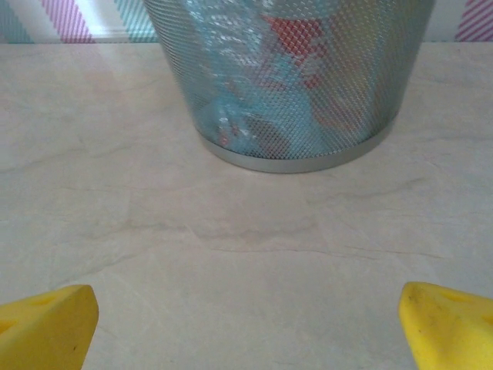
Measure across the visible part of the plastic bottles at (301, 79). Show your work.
Real size ≈ 10.1 cm
Opposite edges: (213, 79), (371, 79)
Size in the image = 371 - 213 = 158 px
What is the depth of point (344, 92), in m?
0.20
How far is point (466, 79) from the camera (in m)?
0.32
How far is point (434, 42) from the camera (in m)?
0.38
